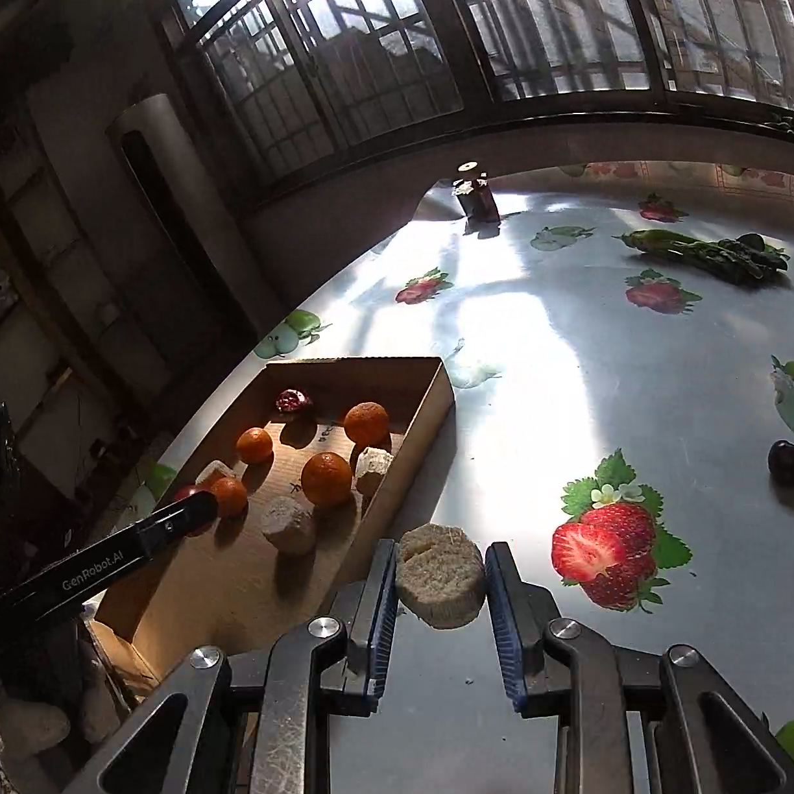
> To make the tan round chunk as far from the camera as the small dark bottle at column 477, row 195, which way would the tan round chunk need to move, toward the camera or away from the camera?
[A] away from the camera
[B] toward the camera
A
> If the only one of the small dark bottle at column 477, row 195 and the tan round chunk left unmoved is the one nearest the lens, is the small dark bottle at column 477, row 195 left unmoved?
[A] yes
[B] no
B
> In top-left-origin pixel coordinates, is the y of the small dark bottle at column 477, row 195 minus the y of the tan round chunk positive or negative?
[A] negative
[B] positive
A
